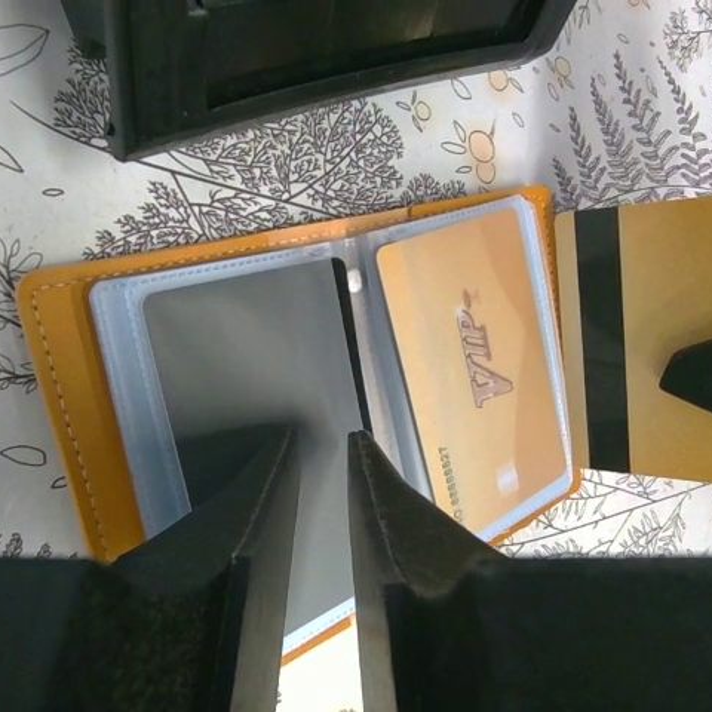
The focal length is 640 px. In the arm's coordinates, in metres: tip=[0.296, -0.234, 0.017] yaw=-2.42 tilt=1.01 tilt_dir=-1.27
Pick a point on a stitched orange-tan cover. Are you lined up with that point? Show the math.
Stitched orange-tan cover: at (55, 315)
Where the gripper would land, going straight down: (307, 439)
Offset right in the picture ≈ -0.057 m
Offset up in the picture ≈ 0.028 m
Picture right, in the arm's axes = (cos(yaw), sin(yaw)) = (cos(-2.42), sin(-2.42)) = (-0.751, -0.661)
Picture up, in the arm's axes = (-sin(yaw), cos(yaw)) = (0.661, -0.751)
Move = offset right * picture right + offset up * picture up = -0.057 * (-0.751, -0.661) + 0.028 * (0.661, -0.751) = (0.061, 0.017) m
New position = tip + move = (0.296, -0.234) + (0.061, 0.017) = (0.357, -0.217) m
Distance to move = sqrt(0.061^2 + 0.017^2) = 0.063 m
Lined up (within 0.02 m)? 0.063 >= 0.02, so no
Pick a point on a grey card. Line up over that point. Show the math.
Grey card: at (248, 333)
Where the gripper would land, going straight down: (307, 439)
Offset right in the picture ≈ -0.016 m
Offset up in the picture ≈ 0.025 m
Picture right, in the arm's axes = (cos(yaw), sin(yaw)) = (cos(-2.42), sin(-2.42)) = (-0.751, -0.661)
Picture up, in the arm's axes = (-sin(yaw), cos(yaw)) = (0.661, -0.751)
Move = offset right * picture right + offset up * picture up = -0.016 * (-0.751, -0.661) + 0.025 * (0.661, -0.751) = (0.029, -0.008) m
New position = tip + move = (0.296, -0.234) + (0.029, -0.008) = (0.325, -0.242) m
Distance to move = sqrt(0.029^2 + (-0.008)^2) = 0.030 m
Lined up to begin with (within 0.02 m)? 0.030 >= 0.02, so no
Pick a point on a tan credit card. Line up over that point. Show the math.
Tan credit card: at (457, 288)
Where the gripper would land, going straight down: (307, 439)
Offset right in the picture ≈ 0.044 m
Offset up in the picture ≈ 0.040 m
Picture right, in the arm's axes = (cos(yaw), sin(yaw)) = (cos(-2.42), sin(-2.42)) = (-0.751, -0.661)
Picture up, in the arm's axes = (-sin(yaw), cos(yaw)) = (0.661, -0.751)
Move = offset right * picture right + offset up * picture up = 0.044 * (-0.751, -0.661) + 0.040 * (0.661, -0.751) = (-0.007, -0.059) m
New position = tip + move = (0.296, -0.234) + (-0.007, -0.059) = (0.289, -0.293) m
Distance to move = sqrt((-0.007)^2 + (-0.059)^2) = 0.059 m
Lined up to begin with (within 0.02 m)? 0.059 >= 0.02, so no
